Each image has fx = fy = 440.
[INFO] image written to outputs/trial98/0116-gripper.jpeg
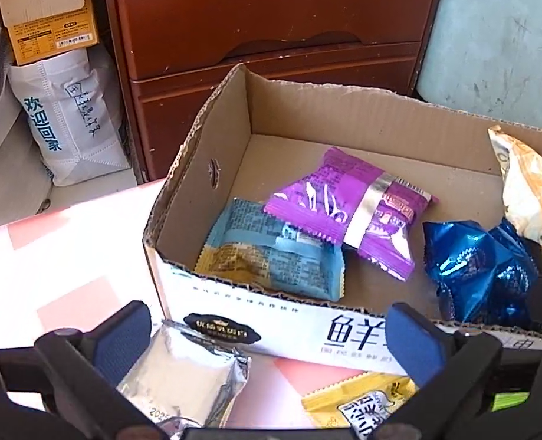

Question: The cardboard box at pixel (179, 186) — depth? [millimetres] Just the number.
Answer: 222

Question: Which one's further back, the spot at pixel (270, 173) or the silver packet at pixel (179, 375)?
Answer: spot at pixel (270, 173)

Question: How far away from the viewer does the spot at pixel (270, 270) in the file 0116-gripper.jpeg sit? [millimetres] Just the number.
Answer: 249

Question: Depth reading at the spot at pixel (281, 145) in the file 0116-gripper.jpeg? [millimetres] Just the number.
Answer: 354

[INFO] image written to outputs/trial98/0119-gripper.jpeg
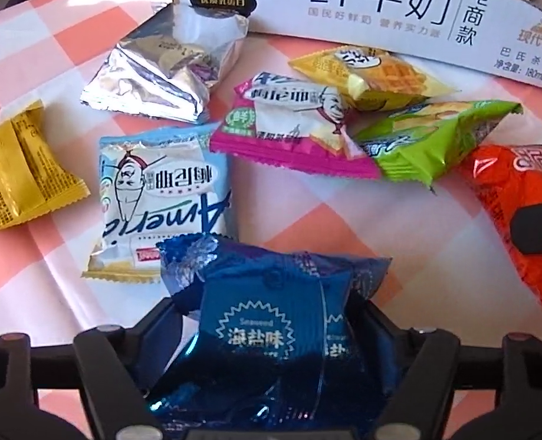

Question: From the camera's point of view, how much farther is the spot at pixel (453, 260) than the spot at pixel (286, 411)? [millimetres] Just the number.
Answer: 90

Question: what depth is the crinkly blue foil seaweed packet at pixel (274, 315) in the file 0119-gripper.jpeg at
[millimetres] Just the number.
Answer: 112

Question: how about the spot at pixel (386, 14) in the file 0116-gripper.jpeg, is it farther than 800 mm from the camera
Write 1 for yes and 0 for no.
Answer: 0

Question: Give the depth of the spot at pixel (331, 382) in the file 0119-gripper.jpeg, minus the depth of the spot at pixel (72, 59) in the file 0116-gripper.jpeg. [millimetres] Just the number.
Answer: -452

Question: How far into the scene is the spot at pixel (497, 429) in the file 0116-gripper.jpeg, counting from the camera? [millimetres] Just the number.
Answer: 57

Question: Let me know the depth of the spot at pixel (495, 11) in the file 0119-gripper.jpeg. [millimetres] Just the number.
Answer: 218

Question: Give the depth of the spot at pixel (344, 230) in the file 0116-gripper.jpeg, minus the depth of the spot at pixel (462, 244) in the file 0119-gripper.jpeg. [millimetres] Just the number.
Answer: 49

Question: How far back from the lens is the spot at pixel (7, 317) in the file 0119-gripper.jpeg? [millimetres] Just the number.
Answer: 172

